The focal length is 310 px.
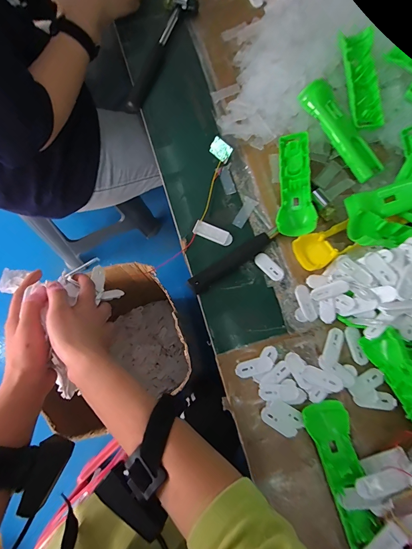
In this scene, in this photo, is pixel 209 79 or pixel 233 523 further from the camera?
pixel 209 79

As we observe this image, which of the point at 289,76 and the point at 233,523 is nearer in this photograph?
the point at 233,523

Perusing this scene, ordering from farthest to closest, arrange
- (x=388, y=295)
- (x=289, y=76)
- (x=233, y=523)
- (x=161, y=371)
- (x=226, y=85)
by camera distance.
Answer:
(x=161, y=371)
(x=226, y=85)
(x=289, y=76)
(x=388, y=295)
(x=233, y=523)

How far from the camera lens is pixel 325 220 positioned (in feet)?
1.463

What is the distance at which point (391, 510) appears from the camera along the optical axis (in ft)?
1.103

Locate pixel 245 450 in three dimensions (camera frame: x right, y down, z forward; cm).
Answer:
(5.0, 22.4, 39.4)

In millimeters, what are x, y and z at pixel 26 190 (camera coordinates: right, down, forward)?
(-356, -165, 614)

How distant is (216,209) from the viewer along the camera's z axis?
1.556ft

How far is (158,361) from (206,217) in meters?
0.773

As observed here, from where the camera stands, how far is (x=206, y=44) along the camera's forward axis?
548 millimetres

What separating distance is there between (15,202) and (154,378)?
728mm

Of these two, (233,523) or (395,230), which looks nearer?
(233,523)

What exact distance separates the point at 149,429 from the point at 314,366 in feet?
0.757

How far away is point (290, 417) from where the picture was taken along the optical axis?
0.394 metres

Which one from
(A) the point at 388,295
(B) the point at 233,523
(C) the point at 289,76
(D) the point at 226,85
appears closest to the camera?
(B) the point at 233,523

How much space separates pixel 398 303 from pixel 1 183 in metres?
0.685

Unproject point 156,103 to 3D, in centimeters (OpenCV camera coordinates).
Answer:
(-8.5, -29.2, 52.9)

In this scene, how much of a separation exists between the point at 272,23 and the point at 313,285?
1.490 ft

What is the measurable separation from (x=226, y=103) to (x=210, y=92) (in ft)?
0.121

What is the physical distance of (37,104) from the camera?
19.06 inches

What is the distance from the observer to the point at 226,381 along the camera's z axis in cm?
41.3

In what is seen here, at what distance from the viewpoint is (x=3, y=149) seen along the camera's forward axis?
1.610 ft

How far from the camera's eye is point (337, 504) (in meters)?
0.364
